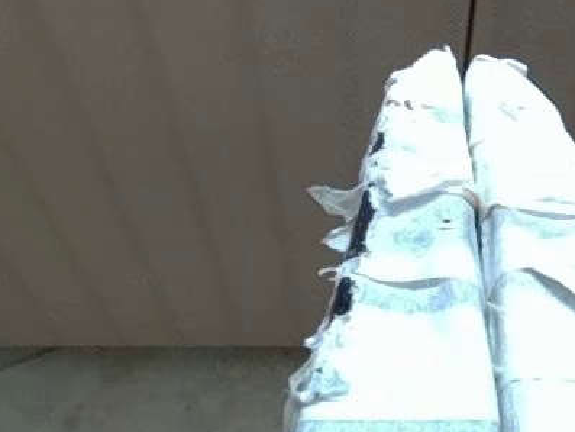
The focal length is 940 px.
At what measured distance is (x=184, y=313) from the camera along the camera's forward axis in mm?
706

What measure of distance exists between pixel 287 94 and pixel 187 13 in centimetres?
7.1

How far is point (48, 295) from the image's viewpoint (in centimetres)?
69.1

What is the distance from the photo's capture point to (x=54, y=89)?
0.47 metres

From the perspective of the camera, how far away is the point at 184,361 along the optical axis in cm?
81.5

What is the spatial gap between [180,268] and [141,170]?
0.411 ft

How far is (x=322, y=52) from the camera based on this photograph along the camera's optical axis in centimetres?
43.4

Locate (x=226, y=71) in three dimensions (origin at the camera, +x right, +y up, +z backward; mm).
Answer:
(-28, 69, -452)

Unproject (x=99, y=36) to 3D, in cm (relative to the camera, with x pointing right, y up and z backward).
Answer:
(-8.5, 8.2, -43.5)

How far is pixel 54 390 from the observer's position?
0.81 m

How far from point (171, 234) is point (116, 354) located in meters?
0.26

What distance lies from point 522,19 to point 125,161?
0.770 ft

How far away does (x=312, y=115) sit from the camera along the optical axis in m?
0.48

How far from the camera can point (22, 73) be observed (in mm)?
463

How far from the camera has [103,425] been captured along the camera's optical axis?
793 millimetres

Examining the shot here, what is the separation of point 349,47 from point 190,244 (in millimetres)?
220

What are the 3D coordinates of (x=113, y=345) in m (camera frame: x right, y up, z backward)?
(-0.135, -0.101, -0.772)
